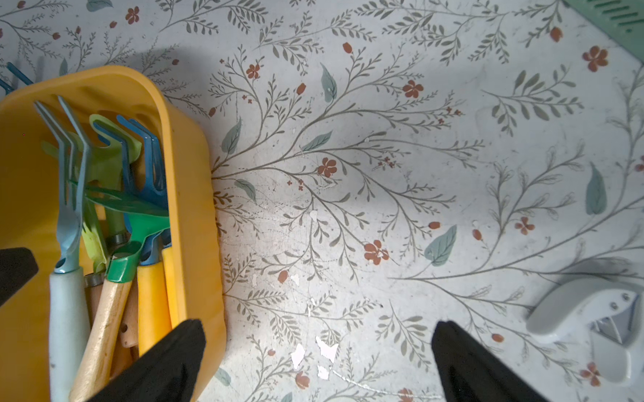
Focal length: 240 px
Is the spot at pixel (523, 173) more than 16 inches from where the picture was taken?
Options: No | Yes
No

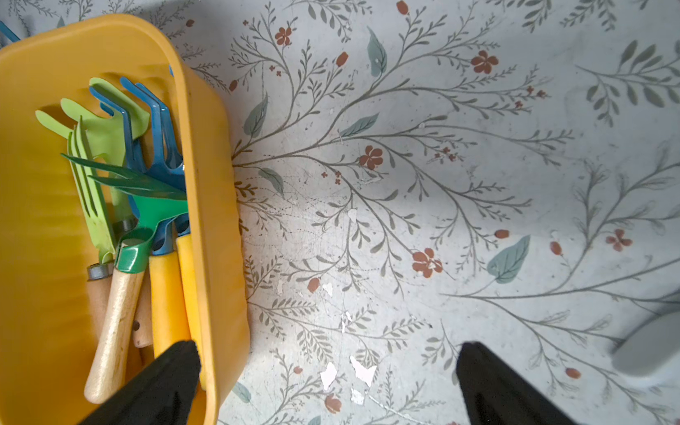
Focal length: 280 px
Is the spot at pixel (511, 414) more than 2 inches from where the picture was taken?
Options: No | Yes
Yes

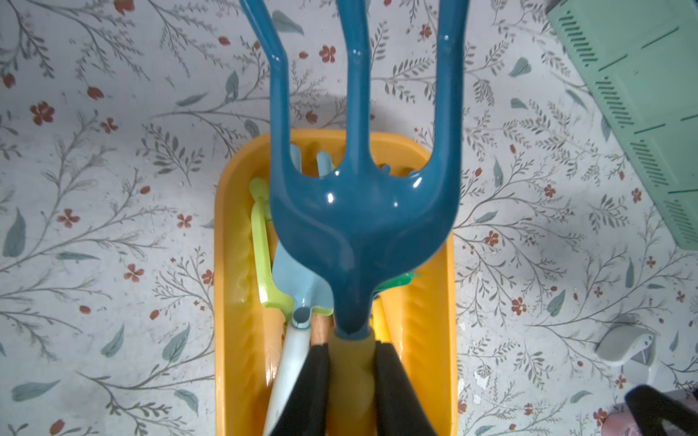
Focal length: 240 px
Is the spot at pixel (118, 120) more than 14 inches from where the picture was taken?
Options: Yes | No
No

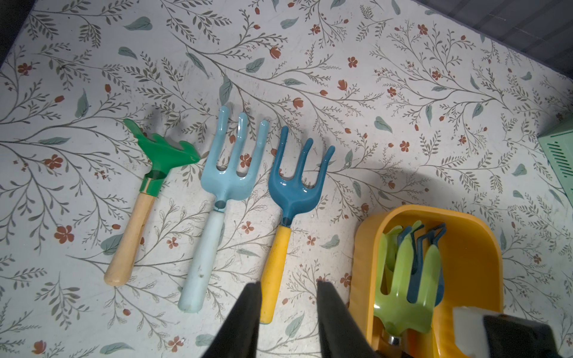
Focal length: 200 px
Is the spot at pixel (234, 222) more than 5 inches from where the picture was taken?
Options: Yes | No
Yes

